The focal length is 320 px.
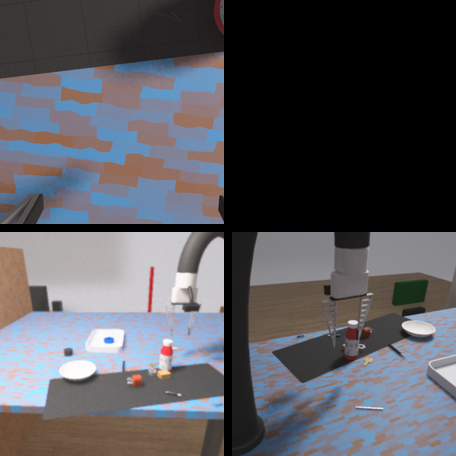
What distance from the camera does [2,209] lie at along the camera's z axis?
9.64 inches

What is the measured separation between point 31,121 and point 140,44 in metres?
0.094

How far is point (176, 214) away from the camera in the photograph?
0.779ft

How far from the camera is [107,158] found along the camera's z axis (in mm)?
232

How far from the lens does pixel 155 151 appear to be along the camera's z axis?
0.749ft

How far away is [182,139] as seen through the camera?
0.225 meters

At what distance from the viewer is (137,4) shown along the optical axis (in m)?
0.208

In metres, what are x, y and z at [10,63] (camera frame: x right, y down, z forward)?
(-0.069, -0.033, 0.221)

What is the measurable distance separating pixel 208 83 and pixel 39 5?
12.4 centimetres

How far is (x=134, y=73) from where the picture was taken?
218mm

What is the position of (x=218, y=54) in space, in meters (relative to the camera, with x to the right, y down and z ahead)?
(0.072, -0.039, 0.212)

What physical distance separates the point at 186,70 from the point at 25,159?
0.132 m

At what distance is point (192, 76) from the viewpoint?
0.216 meters

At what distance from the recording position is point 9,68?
0.222 m

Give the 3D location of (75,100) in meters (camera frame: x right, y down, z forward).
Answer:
(-0.026, -0.008, 0.224)
